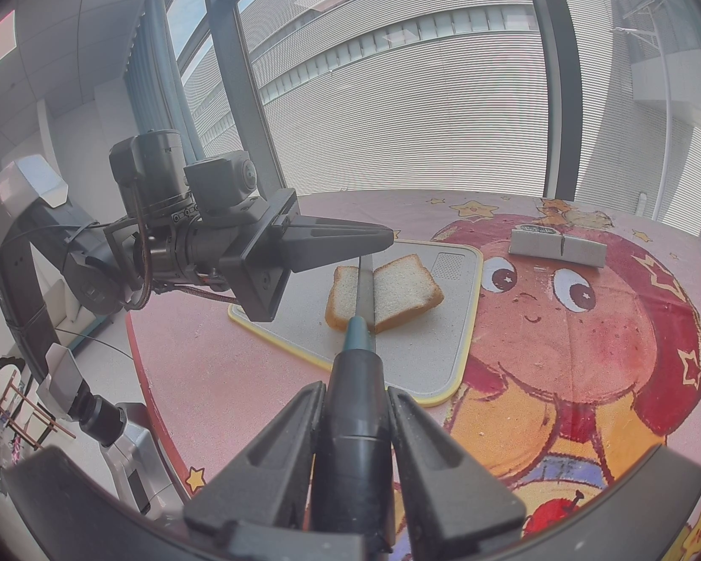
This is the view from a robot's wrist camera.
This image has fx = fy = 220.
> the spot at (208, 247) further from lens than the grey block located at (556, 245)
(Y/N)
N
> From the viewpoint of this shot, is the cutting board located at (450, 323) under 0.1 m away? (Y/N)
N
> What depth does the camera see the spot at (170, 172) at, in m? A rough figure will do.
0.12 m
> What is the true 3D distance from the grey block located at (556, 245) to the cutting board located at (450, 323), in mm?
167 mm
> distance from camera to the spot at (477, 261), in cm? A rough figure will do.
22 cm
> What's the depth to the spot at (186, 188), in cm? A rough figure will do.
13 cm
